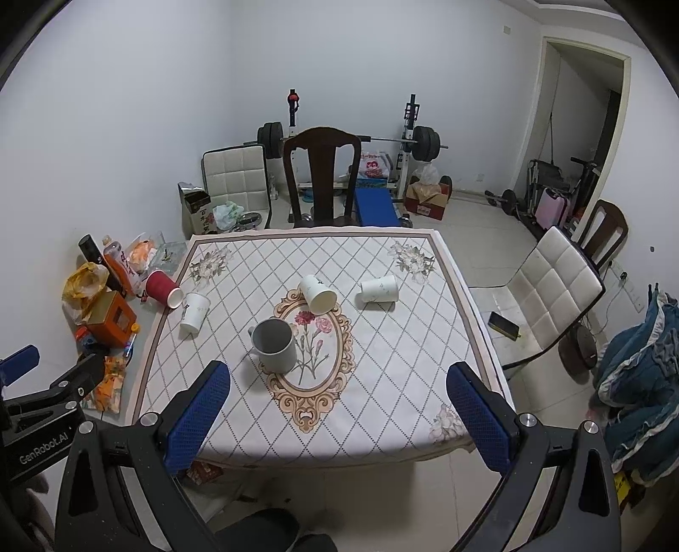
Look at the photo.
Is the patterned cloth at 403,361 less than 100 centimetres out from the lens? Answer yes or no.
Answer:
yes
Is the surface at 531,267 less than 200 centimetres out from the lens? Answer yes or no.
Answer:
yes
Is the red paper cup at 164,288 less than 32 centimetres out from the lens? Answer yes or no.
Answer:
no
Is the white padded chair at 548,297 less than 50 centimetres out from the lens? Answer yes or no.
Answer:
no
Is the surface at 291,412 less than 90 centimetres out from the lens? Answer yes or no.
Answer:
yes
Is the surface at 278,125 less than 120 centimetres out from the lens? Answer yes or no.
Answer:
no
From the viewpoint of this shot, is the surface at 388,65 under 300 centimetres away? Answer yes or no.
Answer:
yes
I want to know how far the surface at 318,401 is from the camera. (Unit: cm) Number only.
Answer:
50.5
